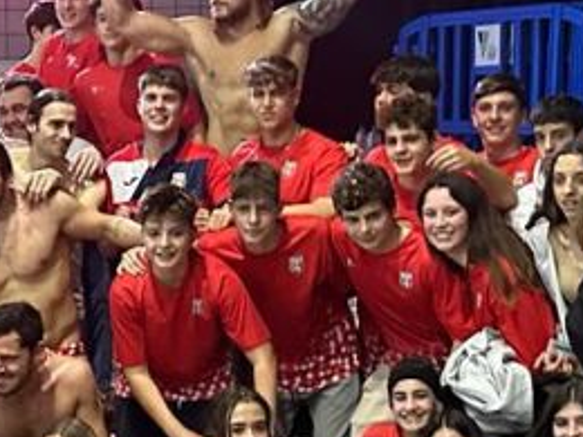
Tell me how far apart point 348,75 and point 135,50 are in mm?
4832

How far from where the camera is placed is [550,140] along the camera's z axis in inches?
269

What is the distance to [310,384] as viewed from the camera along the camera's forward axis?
21.9 ft

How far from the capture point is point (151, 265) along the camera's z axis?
6344 mm

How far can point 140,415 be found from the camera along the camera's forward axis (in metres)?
6.62

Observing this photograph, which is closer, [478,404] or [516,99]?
[478,404]

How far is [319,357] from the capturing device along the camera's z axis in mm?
6691

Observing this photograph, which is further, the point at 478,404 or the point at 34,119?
the point at 34,119

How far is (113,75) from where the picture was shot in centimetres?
841

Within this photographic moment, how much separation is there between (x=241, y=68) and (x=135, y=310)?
1631mm

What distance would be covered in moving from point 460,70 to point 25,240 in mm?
4731

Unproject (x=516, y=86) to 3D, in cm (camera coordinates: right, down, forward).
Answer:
(84, -50, 711)

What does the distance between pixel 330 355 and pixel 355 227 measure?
0.70 metres

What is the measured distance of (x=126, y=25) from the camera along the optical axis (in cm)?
783

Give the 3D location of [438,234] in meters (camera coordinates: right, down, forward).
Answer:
(0.48, 0.05, 6.11)

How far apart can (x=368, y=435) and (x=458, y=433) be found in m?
0.43

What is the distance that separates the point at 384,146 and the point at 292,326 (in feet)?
2.61

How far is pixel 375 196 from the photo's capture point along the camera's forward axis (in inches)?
242

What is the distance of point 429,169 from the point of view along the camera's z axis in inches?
262

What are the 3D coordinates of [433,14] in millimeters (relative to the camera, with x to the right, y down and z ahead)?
(866, -1254, 11513)
